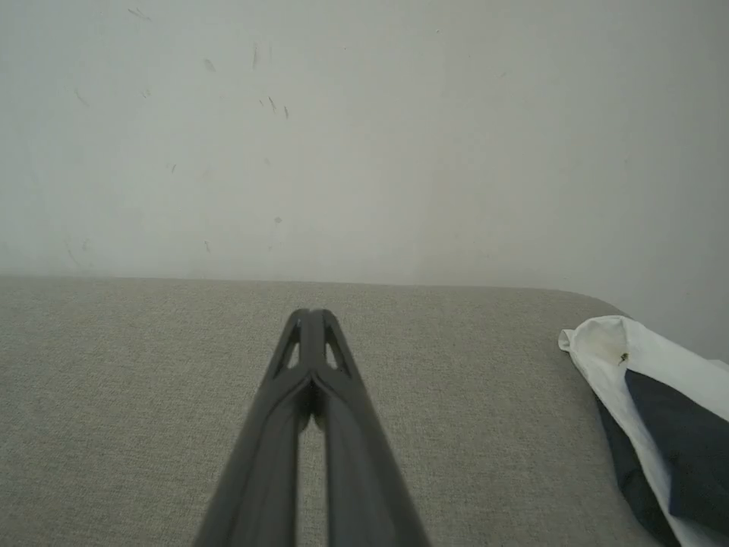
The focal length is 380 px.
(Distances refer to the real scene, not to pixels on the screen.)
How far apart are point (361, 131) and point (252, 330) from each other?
0.306 m

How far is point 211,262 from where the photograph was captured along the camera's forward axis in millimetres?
608

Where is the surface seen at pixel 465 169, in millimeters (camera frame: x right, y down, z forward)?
(135, -141, 531)

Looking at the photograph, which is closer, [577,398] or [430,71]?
[577,398]

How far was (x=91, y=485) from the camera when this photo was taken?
208 millimetres

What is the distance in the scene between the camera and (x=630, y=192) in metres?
0.544

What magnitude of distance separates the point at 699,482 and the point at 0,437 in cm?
43.5

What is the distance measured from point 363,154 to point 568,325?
1.056ft

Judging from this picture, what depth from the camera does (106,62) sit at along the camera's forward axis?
45.5 centimetres

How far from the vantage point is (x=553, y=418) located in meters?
0.293

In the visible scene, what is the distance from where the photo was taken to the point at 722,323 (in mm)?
641

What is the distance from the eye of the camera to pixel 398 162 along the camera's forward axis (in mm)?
525

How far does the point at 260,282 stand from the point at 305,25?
0.322 m

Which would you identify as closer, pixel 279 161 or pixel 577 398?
pixel 577 398

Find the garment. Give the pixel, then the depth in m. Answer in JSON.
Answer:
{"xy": [688, 411], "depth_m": 0.253}

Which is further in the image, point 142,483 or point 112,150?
point 112,150

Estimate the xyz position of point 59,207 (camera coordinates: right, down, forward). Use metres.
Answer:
(-0.514, -0.113, 0.560)

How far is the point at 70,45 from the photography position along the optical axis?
1.452 ft
